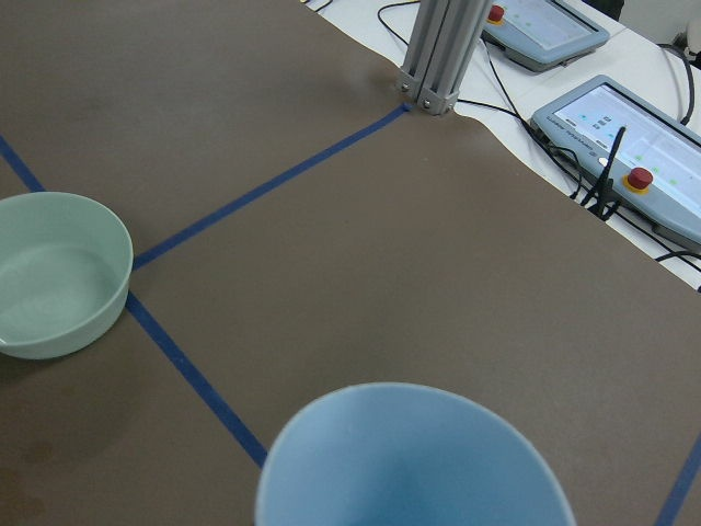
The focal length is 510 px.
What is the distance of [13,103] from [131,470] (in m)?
0.366

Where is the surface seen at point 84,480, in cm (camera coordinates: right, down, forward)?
(-15.9, 13.1, 30.1)

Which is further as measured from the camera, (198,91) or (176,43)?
(176,43)

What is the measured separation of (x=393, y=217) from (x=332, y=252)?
73mm

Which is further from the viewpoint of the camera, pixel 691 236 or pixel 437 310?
pixel 691 236

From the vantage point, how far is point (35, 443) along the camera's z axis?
30.8 cm

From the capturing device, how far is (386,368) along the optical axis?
1.239ft

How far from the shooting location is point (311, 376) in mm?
364

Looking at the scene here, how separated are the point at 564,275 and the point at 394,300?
0.167 m

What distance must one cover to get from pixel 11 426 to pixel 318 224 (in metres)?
0.264

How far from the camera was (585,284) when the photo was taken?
459mm

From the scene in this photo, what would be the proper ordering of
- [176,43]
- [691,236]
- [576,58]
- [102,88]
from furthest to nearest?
1. [576,58]
2. [691,236]
3. [176,43]
4. [102,88]

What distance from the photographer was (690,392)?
1.348ft

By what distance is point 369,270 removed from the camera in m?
0.427

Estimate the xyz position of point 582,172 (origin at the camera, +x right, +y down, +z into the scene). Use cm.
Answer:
(31.9, -12.2, 69.7)

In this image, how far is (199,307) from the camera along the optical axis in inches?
14.94

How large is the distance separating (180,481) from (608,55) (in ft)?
3.245

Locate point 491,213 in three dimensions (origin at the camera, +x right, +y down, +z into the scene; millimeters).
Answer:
(137, -47, 492)

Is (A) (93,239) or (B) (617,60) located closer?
(A) (93,239)

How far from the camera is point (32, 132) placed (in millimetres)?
452

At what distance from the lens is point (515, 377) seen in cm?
39.2

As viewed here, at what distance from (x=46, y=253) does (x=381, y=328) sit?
26.0 cm

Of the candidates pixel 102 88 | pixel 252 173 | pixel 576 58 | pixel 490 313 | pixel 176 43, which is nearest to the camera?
pixel 490 313
